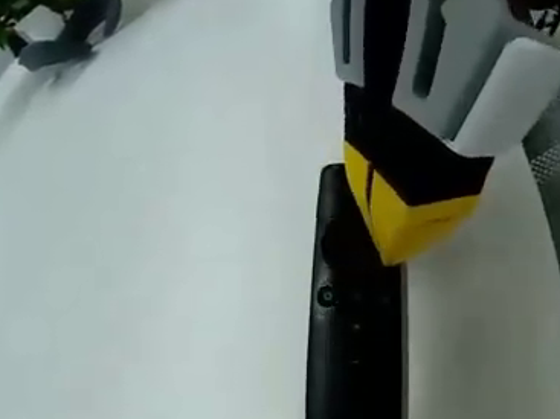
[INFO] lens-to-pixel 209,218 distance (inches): 6.7
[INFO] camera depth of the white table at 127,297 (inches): 6.2
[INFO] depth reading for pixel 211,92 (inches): 9.0
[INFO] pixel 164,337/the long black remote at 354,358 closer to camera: long black remote at 354,358
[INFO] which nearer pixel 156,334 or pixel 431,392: pixel 431,392
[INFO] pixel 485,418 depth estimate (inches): 3.8
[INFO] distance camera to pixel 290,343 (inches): 5.2
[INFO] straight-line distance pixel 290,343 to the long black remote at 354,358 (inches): 1.4
